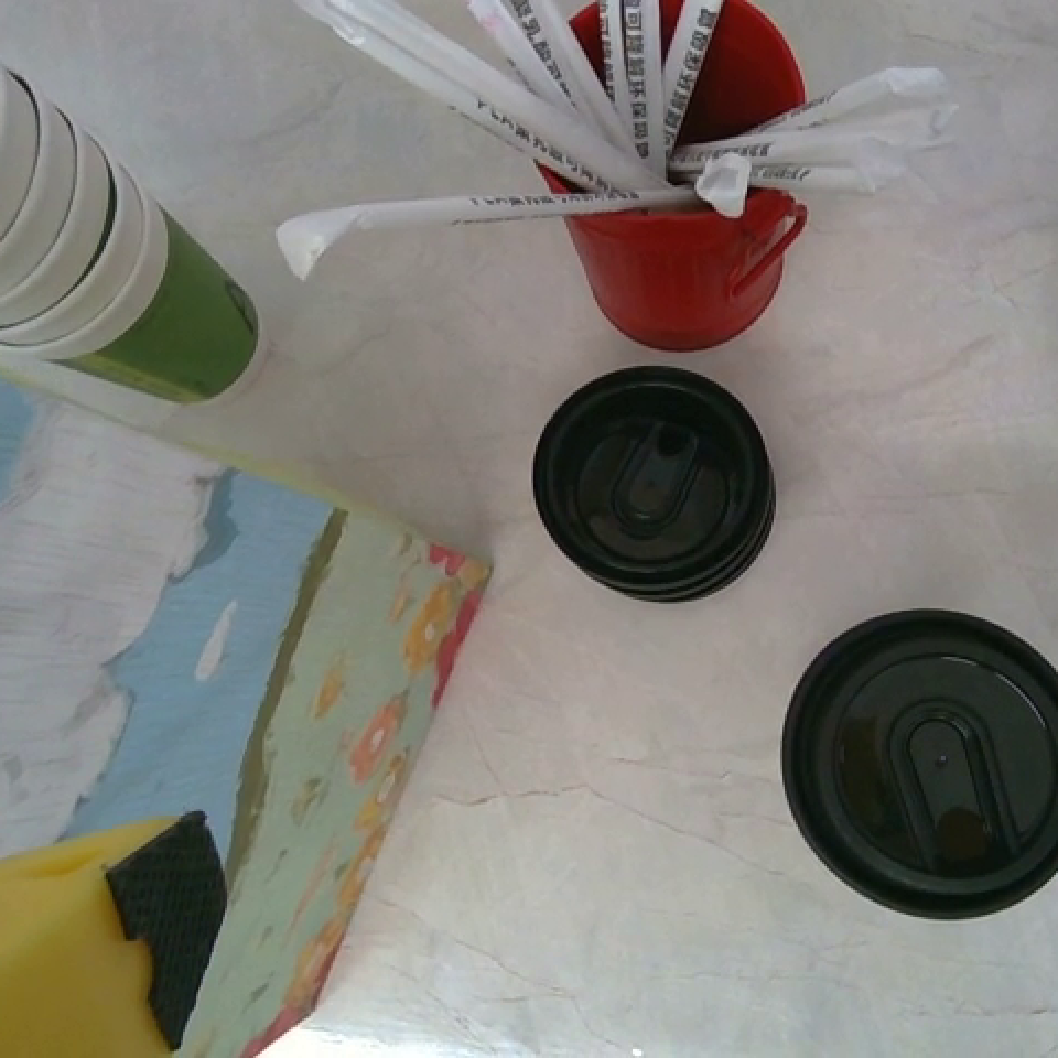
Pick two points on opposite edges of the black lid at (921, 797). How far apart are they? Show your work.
Real size ≈ 8.7 cm
Edges: (877, 901), (995, 627)
Apparent size = √((995 - 877)² + (901 - 627)²) = 298 px
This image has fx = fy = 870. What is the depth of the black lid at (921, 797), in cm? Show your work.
Depth = focal length × real size / apparent size = 870 × 8.7 / 298 = 25.4 cm
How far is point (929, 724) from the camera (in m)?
0.25
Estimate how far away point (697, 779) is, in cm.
36.9
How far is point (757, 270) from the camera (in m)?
0.34
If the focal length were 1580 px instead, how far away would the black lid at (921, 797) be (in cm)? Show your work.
Depth = focal length × real size / apparent size = 1580 × 8.7 / 298 = 46.1 cm
